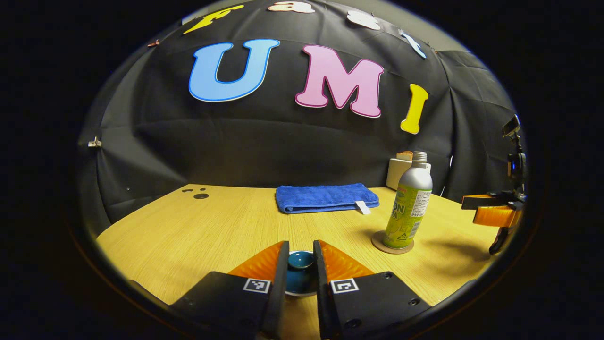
Camera distance of the bottle at (408,207) in millimeters? Roughly is fine. Use a full sentence. Relative to the camera, the bottle at (408,207) sits at a depth of 193 mm.
What depth would a depth sensor at the camera report for the folded blue towel at (326,197) in millimeters? Roughly is fine. Use a full sentence. The folded blue towel at (326,197) lies at roughly 439 mm from the camera.
Taking the teal teacup lid at (301,261) as the reference, how far behind it is the wooden table at (198,232) in depth in millimeters? Roughly is fine. Use a full sentence. Depth-wise, the wooden table at (198,232) exceeds the teal teacup lid at (301,261) by 106 mm.
Compared with pixel (304,108), is pixel (360,163) closer to the camera? Reply YES or NO. NO
Need the closer of pixel (179,180) and pixel (413,194) to the camera. Use a full sentence. Measured from the camera, the closer of pixel (179,180) and pixel (413,194) is pixel (413,194).
Which object lies further away from the lens, pixel (348,138) or pixel (221,204)? Use a full sentence. Of pixel (348,138) and pixel (221,204), the camera is farther from pixel (348,138).
